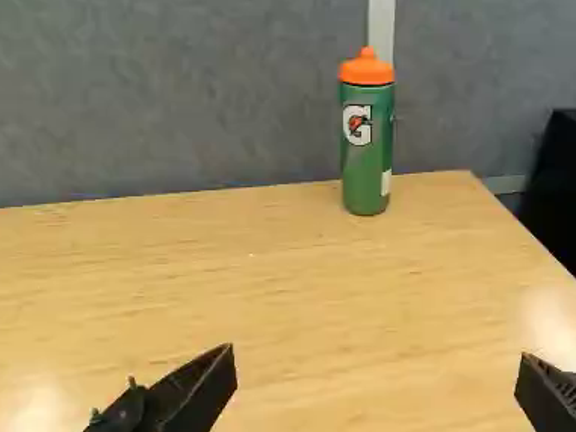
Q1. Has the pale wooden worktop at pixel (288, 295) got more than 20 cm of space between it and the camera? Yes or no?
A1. Yes

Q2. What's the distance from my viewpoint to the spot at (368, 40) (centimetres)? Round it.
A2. Roughly 60 cm

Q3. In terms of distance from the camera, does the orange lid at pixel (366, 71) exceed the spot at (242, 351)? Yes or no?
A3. Yes

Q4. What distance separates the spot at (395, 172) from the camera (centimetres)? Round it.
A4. Roughly 72 cm

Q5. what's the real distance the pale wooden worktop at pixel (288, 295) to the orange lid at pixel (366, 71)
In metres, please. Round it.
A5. Roughly 0.29 m

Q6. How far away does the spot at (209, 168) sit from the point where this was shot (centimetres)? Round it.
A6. Roughly 70 cm

